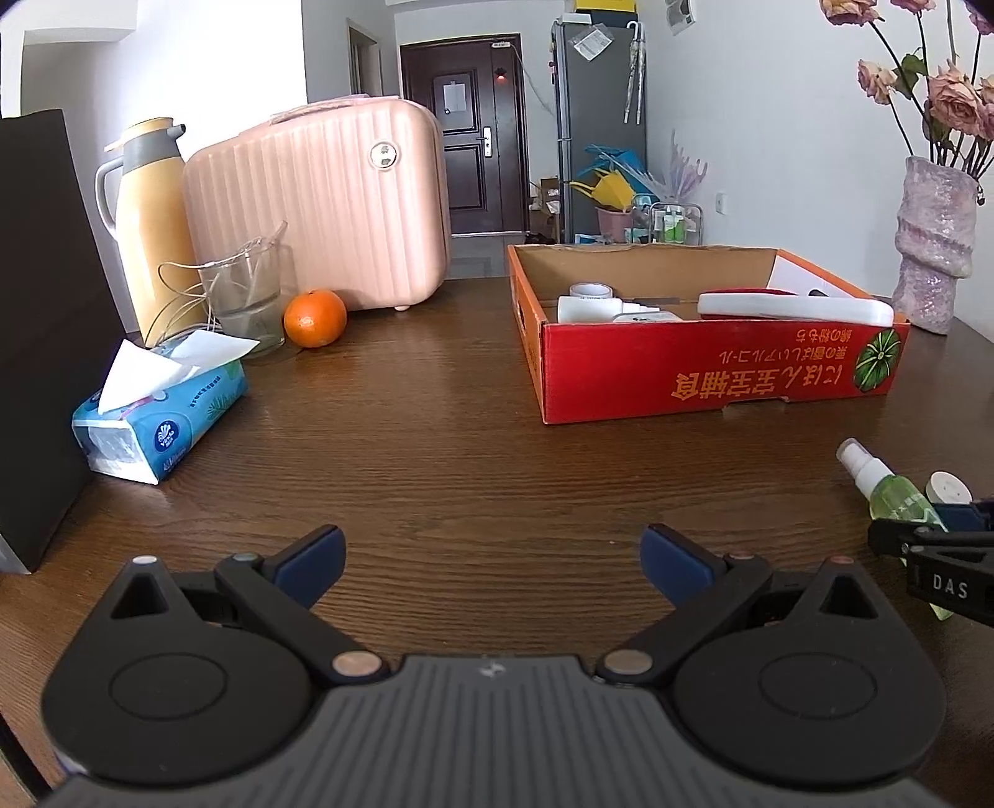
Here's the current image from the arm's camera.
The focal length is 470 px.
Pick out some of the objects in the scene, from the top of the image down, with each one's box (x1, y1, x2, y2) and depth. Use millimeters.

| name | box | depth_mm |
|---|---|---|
| gray refrigerator | [552, 22, 647, 244] | 2376 |
| dark brown door | [401, 35, 527, 234] | 3728 |
| pink suitcase | [184, 97, 451, 310] | 416 |
| yellow thermos jug | [96, 117, 206, 347] | 433 |
| clear glass pitcher | [162, 222, 287, 355] | 415 |
| red cardboard box | [509, 245, 910, 424] | 279 |
| orange fruit | [283, 290, 347, 348] | 418 |
| white plastic bottle | [557, 296, 660, 324] | 423 |
| blue tissue pack | [72, 360, 247, 484] | 249 |

